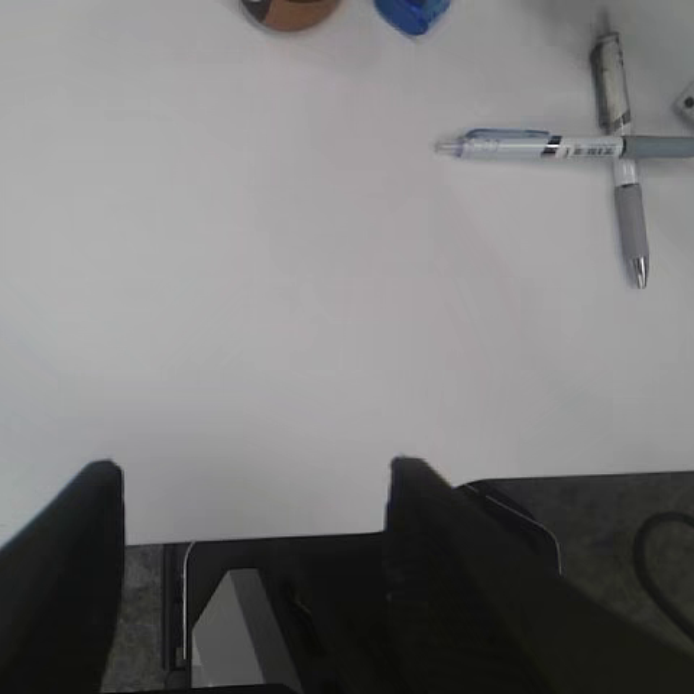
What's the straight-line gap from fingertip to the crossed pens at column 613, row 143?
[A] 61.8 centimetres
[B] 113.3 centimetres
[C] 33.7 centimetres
C
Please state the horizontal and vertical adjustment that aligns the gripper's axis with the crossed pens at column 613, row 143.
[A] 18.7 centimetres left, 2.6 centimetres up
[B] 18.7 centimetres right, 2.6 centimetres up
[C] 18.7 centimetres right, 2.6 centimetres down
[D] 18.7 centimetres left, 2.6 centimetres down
B
